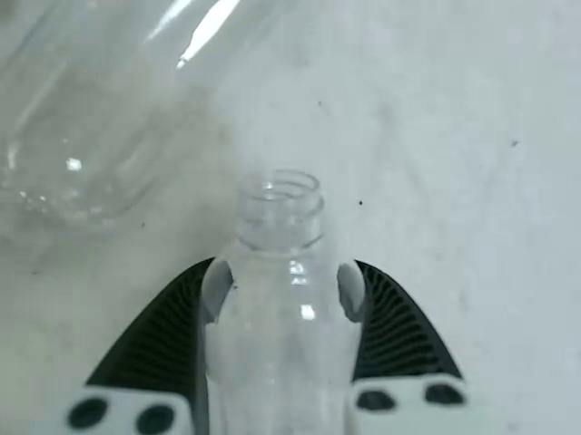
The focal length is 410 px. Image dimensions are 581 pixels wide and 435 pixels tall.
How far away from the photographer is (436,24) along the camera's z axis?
0.400ft

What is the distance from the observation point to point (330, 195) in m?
0.131

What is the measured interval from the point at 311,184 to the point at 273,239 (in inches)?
0.83

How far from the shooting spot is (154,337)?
0.320ft

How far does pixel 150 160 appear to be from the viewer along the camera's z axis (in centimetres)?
12.4

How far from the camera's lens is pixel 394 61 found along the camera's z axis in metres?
0.123

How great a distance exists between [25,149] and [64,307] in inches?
2.03

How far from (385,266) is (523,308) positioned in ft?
0.174

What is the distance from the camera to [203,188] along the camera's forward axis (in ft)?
0.418

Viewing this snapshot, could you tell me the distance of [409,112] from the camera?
127mm

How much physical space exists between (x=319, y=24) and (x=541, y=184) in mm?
88

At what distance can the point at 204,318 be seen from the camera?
10.9 cm

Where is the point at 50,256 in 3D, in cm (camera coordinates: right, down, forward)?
(-7.8, 1.2, 13.0)

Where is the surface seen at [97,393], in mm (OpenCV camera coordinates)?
(-38, 34, 79)

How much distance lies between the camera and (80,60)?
0.117 meters

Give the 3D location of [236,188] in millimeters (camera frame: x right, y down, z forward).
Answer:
(-19, -9, 128)

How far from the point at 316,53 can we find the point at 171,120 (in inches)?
1.87

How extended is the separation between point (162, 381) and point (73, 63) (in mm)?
91
